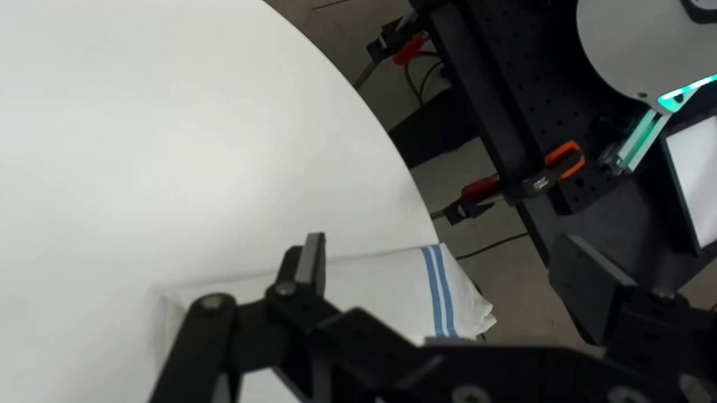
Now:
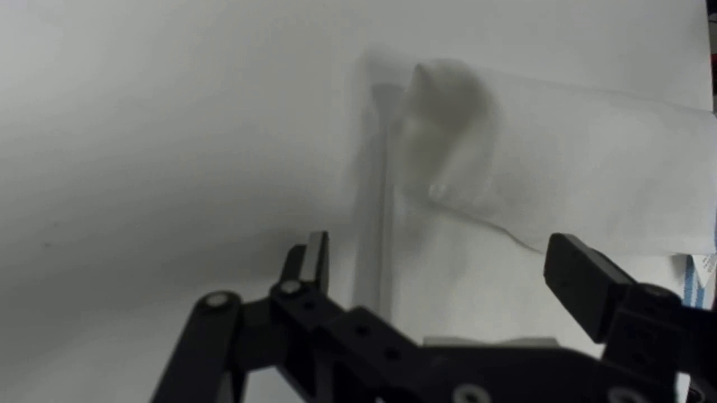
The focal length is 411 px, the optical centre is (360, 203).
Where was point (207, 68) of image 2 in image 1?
[74, 321]
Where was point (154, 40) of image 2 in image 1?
[48, 316]
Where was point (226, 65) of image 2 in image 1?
[83, 317]
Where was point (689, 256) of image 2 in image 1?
hidden
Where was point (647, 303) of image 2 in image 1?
on the gripper
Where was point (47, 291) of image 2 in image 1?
out of view
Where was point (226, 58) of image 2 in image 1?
[83, 314]
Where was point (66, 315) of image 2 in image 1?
out of view
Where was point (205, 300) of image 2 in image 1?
on the gripper
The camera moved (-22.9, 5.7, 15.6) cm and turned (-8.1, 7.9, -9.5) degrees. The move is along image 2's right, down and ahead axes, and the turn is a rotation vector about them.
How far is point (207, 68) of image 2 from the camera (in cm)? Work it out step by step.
Match in image 1: (74, 321)
Lens distortion: small
Corrected for the turn = (74, 321) rotated by (8.1, -7.9, 9.5) degrees = (-24, 213)
Parallax in x = -24 − 207 = -231 px
Pixels from centre = -24 − 360 = -384 px
Depth = (focal length × move right − pixels from centre × move ahead) ÷ parallax = (411 × (-22.9) − (-384) × 15.6) ÷ (-231) = (-9411.9 − (-5990.4)) ÷ (-231) = -3421.5 ÷ (-231) = 14.8 cm
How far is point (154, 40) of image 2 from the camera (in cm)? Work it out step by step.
Match in image 1: (48, 316)
Lens distortion: small
Corrected for the turn = (48, 316) rotated by (8.1, -7.9, 9.5) degrees = (-56, 203)
Parallax in x = -56 − 154 = -210 px
Pixels from centre = -56 − 360 = -416 px
Depth = (focal length × move right − pixels from centre × move ahead) ÷ parallax = (411 × (-22.9) − (-416) × 15.6) ÷ (-210) = (-9411.9 − (-6489.6)) ÷ (-210) = -2922.3 ÷ (-210) = 13.9 cm
